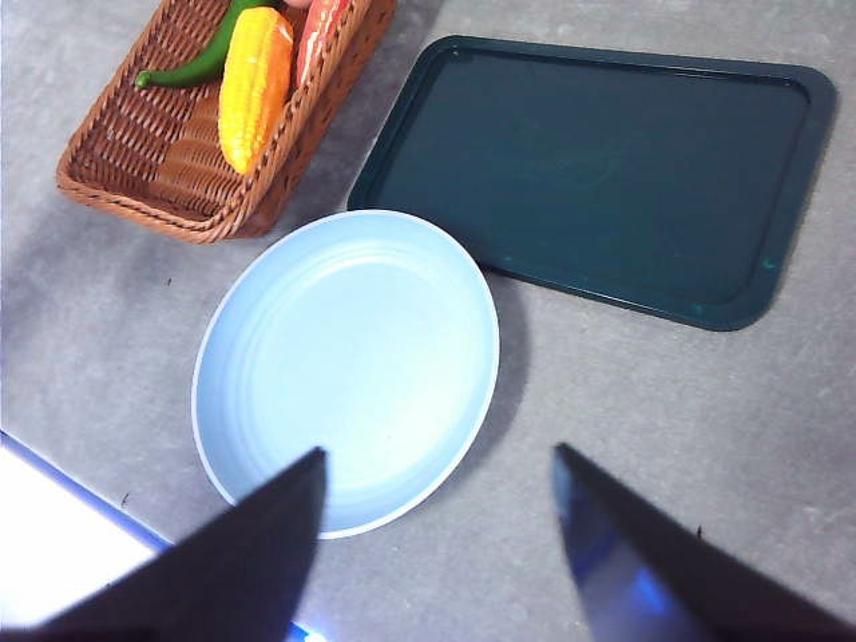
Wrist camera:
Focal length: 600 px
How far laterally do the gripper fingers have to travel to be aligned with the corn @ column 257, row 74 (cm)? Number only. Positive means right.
-12.6
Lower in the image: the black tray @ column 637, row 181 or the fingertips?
The fingertips
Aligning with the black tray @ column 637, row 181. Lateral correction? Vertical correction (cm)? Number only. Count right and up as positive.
+11.4, +2.0
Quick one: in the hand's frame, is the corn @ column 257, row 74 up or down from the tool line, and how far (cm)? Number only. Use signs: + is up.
+7.9
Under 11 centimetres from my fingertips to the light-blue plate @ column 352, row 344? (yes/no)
No
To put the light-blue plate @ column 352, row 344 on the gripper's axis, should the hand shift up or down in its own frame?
down
